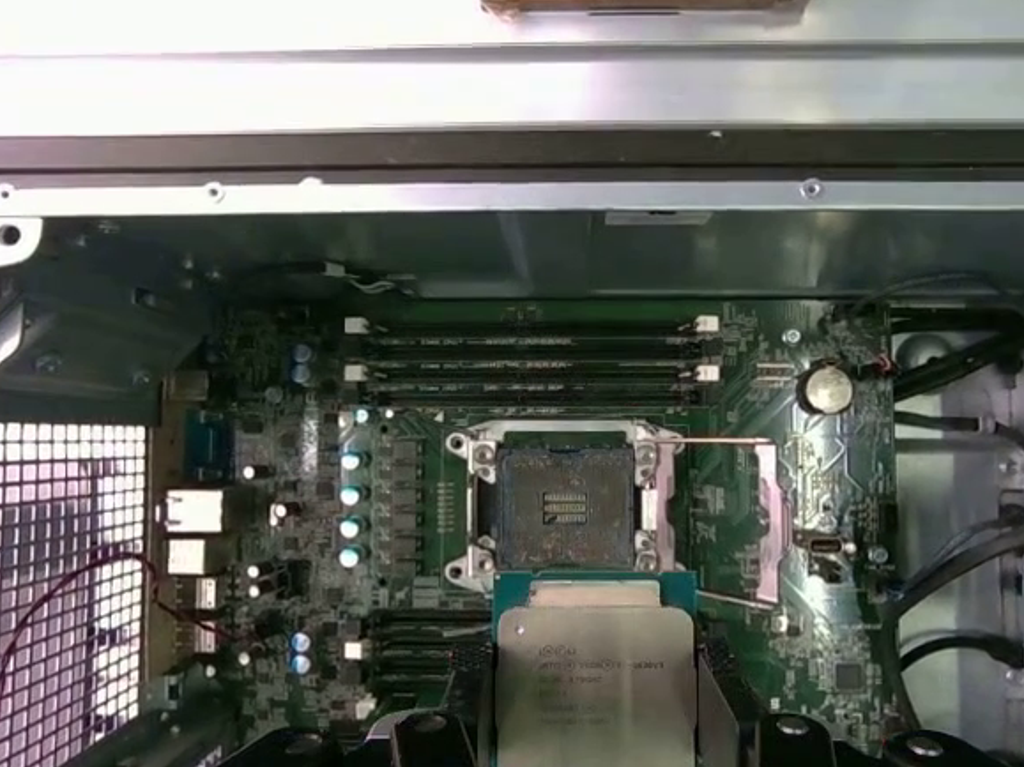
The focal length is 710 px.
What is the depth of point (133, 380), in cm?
24.2
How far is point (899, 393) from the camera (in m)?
0.314
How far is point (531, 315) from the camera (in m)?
0.308
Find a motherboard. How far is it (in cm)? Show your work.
Position in the image: (428, 449)
Endpoints: (253, 514), (892, 526)
Span in pixels = sqrt((892 - 253)^2 + (526 - 514)^2) = 639 px
True span ≈ 27.6 cm
Distance = focal length * true span / span in pixels = 710 * 27.6 / 639 = 30.7 cm
